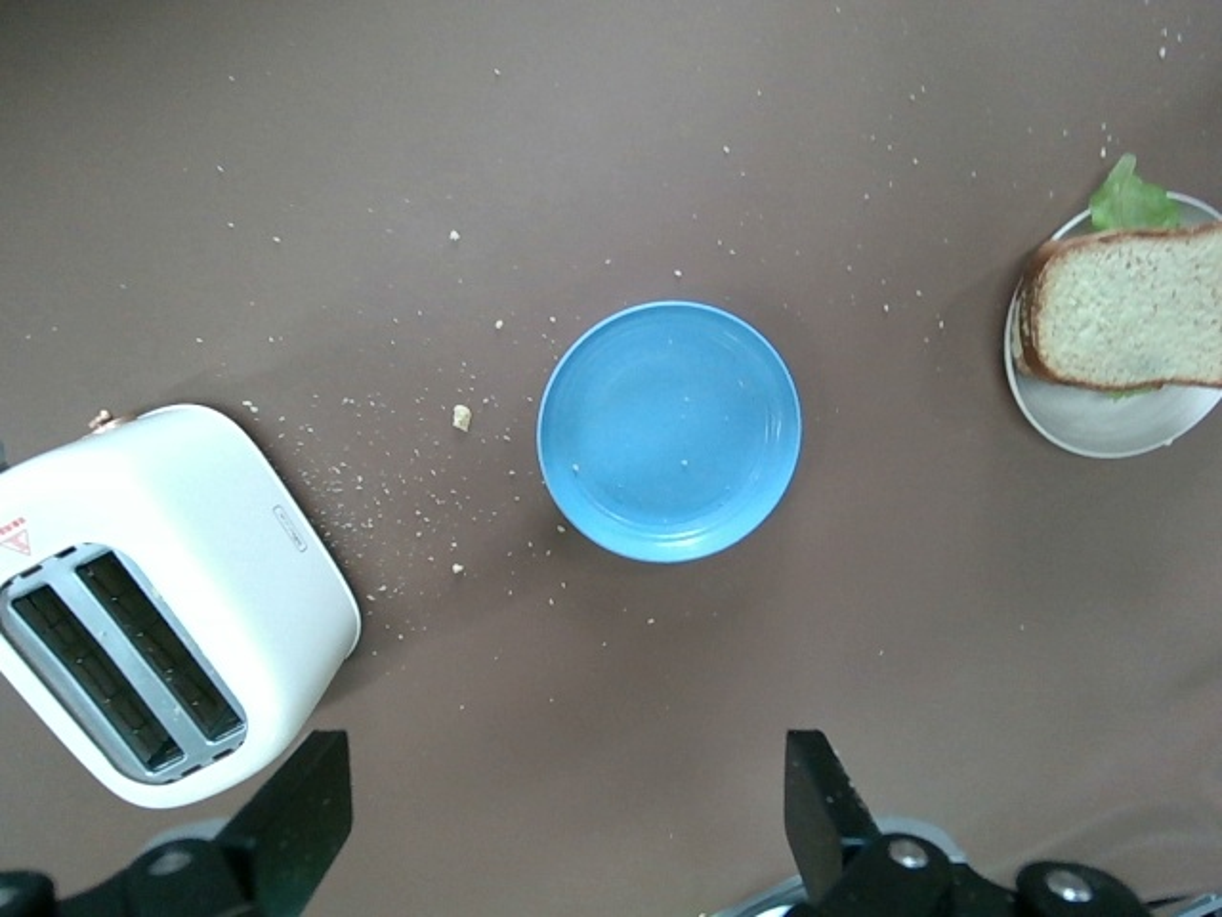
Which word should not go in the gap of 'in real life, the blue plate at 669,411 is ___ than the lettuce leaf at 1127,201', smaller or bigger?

Smaller.

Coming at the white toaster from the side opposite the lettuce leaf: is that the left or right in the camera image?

Left.

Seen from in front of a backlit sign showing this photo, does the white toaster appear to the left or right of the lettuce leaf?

Left.

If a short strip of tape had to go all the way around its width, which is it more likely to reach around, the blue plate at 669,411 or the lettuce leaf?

The lettuce leaf.

